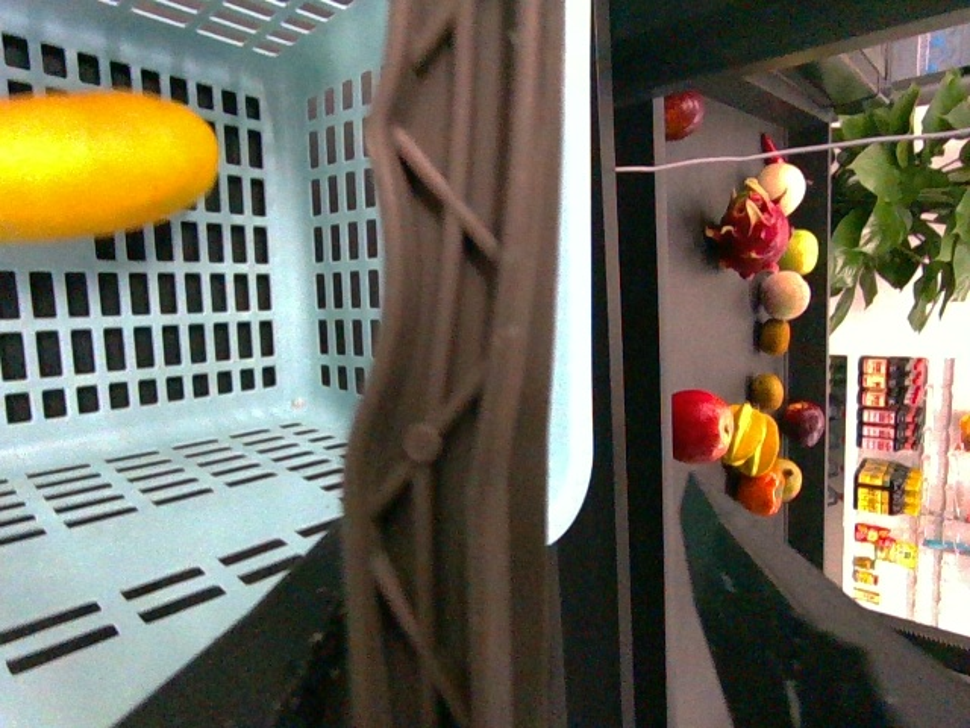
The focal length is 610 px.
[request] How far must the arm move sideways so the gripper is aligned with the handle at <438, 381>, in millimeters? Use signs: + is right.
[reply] -15
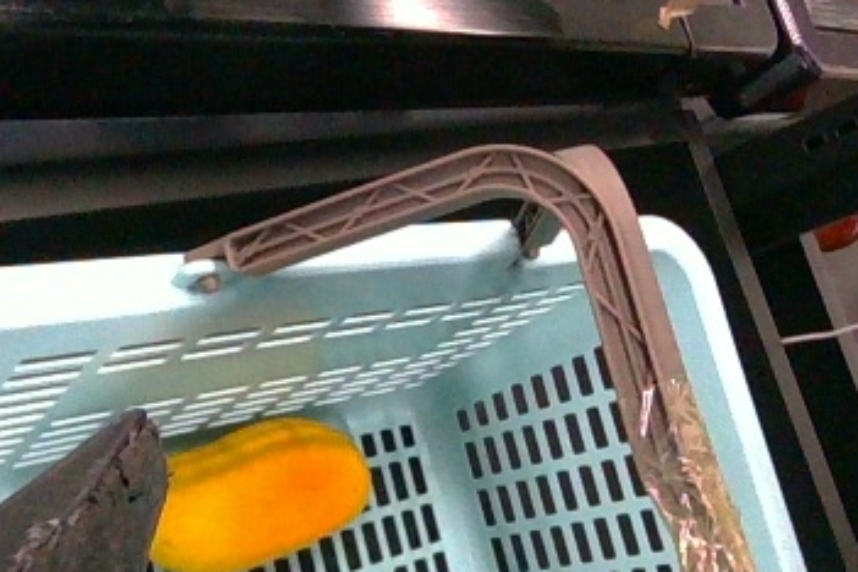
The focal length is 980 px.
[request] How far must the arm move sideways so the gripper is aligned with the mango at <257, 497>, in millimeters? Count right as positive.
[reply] -102
